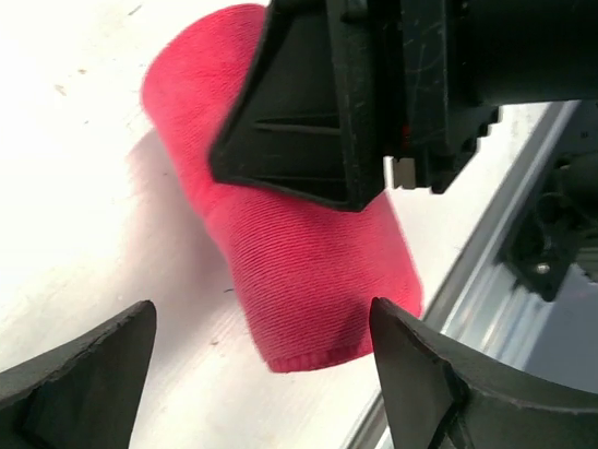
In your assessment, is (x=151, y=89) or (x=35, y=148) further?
(x=35, y=148)

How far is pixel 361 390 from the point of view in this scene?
11.26 inches

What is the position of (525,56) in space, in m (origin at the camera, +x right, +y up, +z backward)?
(0.054, 0.040, -0.102)

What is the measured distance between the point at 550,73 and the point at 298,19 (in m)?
0.07

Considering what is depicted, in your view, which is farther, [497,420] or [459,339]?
[459,339]

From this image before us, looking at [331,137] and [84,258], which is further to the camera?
[84,258]

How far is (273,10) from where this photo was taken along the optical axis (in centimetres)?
12.3

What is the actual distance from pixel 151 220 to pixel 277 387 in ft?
0.41

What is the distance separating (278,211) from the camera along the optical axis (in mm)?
159

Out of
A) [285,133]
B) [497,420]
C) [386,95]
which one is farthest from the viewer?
[285,133]

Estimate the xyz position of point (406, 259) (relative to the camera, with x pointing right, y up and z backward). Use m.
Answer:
(0.044, -0.015, -0.177)

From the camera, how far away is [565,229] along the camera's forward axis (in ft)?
1.20

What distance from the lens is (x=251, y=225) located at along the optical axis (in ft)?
0.53

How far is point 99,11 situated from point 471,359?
0.25 meters

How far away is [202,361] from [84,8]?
20.4cm

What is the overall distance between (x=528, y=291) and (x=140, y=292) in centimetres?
30.9

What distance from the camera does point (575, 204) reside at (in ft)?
1.16

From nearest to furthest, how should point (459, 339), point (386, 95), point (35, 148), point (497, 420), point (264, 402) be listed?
point (497, 420) → point (386, 95) → point (35, 148) → point (264, 402) → point (459, 339)

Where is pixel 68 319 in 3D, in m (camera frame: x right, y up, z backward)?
(-0.119, -0.049, -0.212)

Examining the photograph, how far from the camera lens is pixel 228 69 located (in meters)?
0.16

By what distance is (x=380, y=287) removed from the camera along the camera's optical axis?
0.16 m

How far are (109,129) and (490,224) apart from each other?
290mm

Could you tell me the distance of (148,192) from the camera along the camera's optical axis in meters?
0.23
